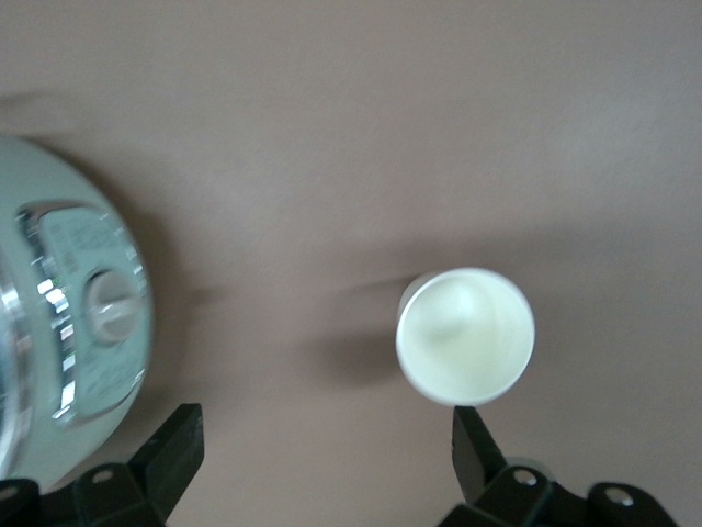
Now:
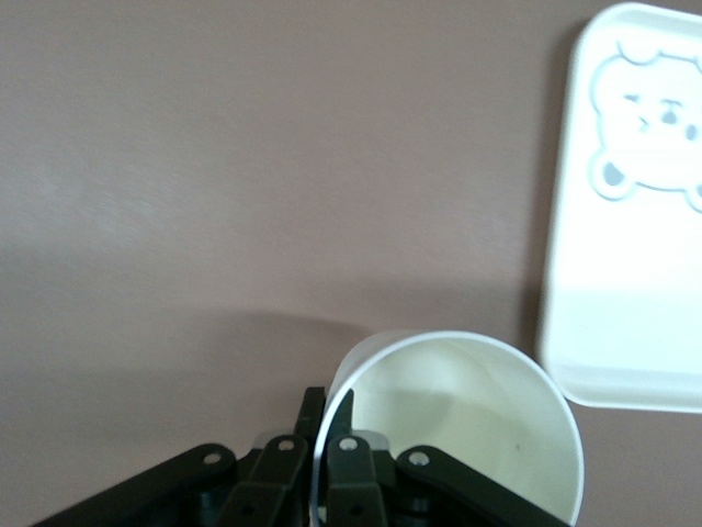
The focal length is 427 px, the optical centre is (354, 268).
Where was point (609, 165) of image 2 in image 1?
out of view
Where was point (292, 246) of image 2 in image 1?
[688, 127]
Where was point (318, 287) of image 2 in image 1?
out of view
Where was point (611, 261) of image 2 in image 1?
out of view
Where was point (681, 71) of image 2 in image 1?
out of view
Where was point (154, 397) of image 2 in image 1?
[613, 253]
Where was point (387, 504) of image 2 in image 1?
on the gripper
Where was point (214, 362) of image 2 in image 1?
[648, 220]
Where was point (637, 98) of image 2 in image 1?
out of view
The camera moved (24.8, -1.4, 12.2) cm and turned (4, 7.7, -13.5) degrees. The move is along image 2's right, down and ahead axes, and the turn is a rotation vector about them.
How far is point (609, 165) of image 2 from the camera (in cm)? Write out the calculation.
In image 1: out of view, so can't triangulate
Depth ≈ 24.1 cm
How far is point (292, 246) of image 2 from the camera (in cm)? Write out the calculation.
In image 1: (688, 127)
Lens distortion: small
With the camera's turn undone = (688, 127) rotated by (-4, -7.7, 13.5) degrees = (618, 237)
Disparity in x = 618 - 292 = 326 px
Pixels from centre = 618 - 354 = 264 px
Depth = (focal length * move right - pixels from centre * move ahead) / disparity = (427 * 24.8 - 264 * 12.2) / 326 = (10589.6 - 3220.8) / 326 = 7368.8 / 326 = 22.6 cm
